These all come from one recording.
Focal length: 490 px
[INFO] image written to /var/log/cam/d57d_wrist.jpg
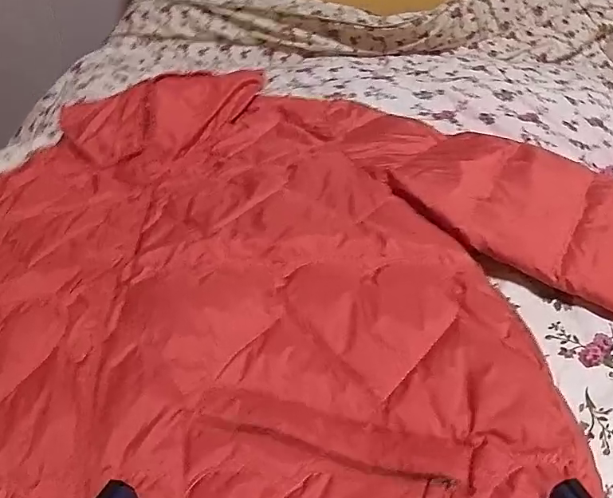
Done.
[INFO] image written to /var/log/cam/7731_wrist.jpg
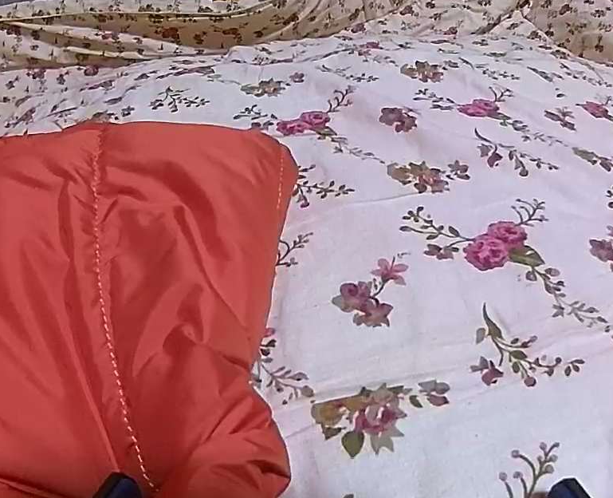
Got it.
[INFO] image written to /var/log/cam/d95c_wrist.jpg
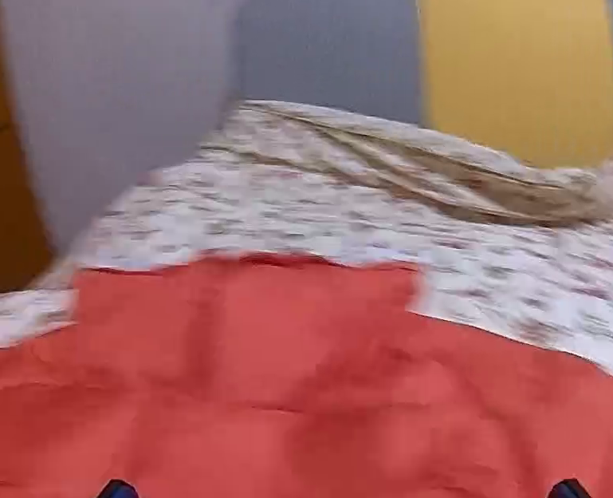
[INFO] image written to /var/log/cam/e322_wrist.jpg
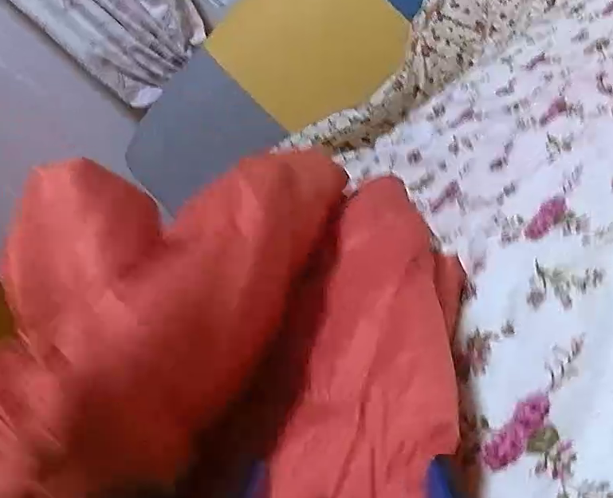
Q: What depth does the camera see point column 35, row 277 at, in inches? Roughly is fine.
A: 7 inches
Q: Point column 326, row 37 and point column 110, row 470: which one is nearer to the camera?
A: point column 110, row 470
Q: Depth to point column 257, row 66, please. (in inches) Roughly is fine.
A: 44 inches
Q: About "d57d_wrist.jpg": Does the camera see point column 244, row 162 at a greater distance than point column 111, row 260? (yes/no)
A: yes
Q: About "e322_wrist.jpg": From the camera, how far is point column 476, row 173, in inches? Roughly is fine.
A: 13 inches
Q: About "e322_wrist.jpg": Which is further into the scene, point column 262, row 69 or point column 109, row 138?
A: point column 109, row 138
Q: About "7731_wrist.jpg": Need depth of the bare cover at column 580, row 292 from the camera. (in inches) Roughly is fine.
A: 6 inches
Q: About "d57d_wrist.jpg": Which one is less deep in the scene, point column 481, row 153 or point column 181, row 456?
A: point column 181, row 456
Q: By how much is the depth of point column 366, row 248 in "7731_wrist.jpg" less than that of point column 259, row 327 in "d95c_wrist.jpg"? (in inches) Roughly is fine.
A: 3 inches
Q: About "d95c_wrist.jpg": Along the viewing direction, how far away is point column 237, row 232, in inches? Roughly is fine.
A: 26 inches
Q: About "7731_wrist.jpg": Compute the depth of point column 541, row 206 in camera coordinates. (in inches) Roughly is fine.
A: 7 inches
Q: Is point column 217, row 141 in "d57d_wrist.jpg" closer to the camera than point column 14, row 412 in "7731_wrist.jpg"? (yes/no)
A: no
